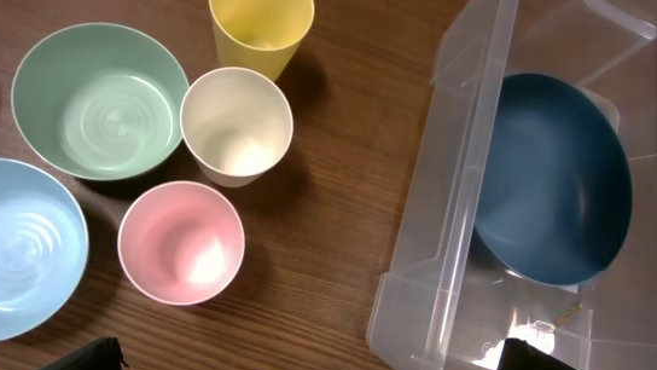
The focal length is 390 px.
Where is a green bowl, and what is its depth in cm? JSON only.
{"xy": [100, 82], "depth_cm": 32.3}
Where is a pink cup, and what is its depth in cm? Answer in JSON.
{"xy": [181, 233], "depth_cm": 31.4}
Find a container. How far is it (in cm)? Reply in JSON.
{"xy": [614, 324], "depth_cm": 40.4}
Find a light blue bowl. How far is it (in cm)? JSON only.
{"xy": [6, 235], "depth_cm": 29.2}
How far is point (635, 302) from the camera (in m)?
0.386
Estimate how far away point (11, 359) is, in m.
0.282
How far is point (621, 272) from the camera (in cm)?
40.9
